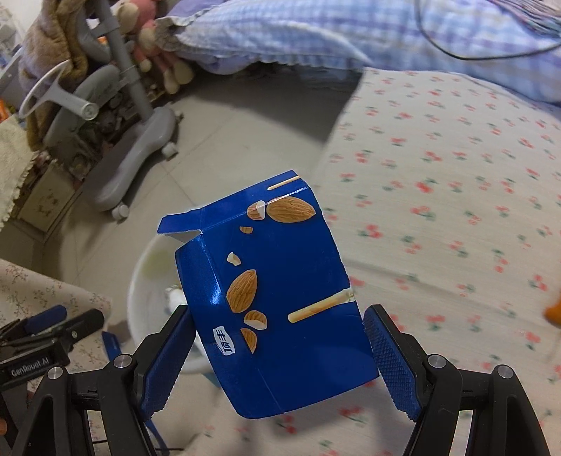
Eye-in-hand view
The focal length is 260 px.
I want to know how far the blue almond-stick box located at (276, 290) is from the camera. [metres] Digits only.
0.086

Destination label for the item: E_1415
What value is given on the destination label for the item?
The destination label gives the value E_1415.

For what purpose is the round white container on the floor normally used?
It is normally used for collecting rubbish.

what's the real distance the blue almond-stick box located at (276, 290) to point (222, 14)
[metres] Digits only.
1.032

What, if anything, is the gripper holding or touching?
The gripper is holding a blue cardboard package with pictures of almonds on it.

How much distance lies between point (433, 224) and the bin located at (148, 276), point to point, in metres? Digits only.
0.320

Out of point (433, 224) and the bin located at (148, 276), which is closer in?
point (433, 224)

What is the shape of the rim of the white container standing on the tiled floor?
Round

